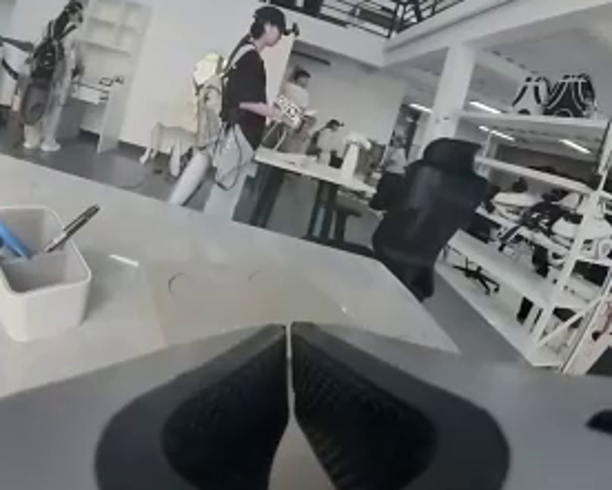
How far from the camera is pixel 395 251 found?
4.128ft

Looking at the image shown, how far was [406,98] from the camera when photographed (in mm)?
5882

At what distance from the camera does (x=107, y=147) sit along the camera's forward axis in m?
3.546

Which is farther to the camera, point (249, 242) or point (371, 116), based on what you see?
point (371, 116)

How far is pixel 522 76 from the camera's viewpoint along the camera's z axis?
11.509ft

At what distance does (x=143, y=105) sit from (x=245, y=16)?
69.05 inches

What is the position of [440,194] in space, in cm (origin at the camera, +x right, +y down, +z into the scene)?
(61.6, -21.3, 148.4)

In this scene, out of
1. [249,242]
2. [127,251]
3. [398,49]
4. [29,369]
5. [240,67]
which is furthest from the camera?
[398,49]

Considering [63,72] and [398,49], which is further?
[398,49]

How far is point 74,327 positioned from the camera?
1.075ft

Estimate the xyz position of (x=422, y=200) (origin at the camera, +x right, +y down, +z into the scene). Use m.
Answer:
(0.558, -0.196, 1.568)

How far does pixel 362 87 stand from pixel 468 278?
157.81 inches

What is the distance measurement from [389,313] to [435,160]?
1207 millimetres

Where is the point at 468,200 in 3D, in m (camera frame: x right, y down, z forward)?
(0.708, -0.166, 1.391)

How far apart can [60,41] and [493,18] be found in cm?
421.3

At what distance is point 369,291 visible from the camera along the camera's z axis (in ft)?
2.169

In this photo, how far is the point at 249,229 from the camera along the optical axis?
759mm

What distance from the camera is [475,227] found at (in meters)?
3.575

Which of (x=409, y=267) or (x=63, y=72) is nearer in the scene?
(x=409, y=267)

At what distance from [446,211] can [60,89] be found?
140.67 inches

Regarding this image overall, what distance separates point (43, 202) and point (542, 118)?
2810 mm

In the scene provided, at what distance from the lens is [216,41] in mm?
3499

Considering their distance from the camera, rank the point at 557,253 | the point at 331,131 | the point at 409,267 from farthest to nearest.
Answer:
the point at 331,131 > the point at 557,253 > the point at 409,267
